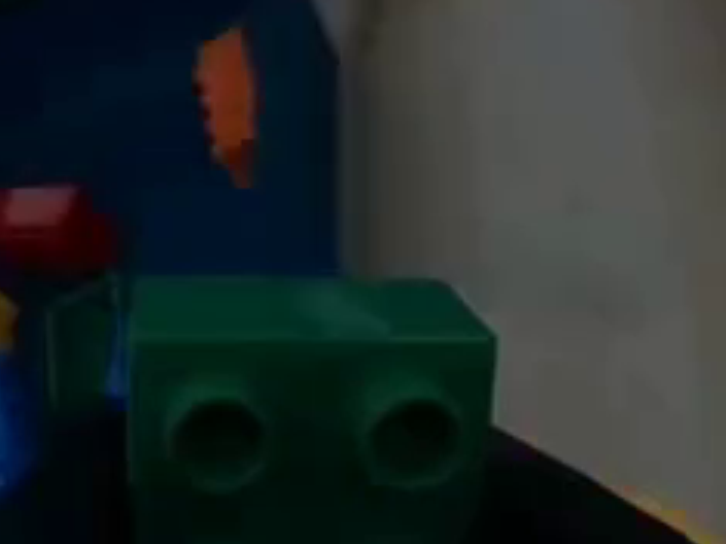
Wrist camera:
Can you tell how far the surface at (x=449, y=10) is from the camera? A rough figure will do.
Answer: ~39 centimetres
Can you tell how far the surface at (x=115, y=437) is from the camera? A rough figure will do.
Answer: ~9 centimetres
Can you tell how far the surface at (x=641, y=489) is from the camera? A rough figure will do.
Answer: ~26 centimetres
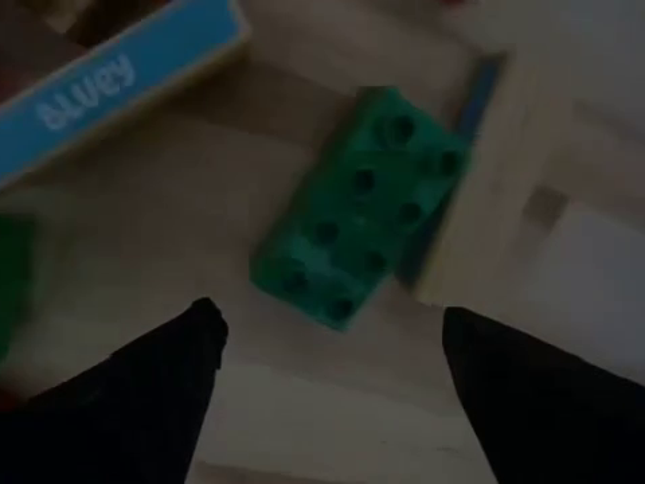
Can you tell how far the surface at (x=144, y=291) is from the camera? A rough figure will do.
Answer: ~13 centimetres
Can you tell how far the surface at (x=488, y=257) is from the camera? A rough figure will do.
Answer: ~14 centimetres
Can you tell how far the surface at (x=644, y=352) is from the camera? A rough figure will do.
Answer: ~19 centimetres
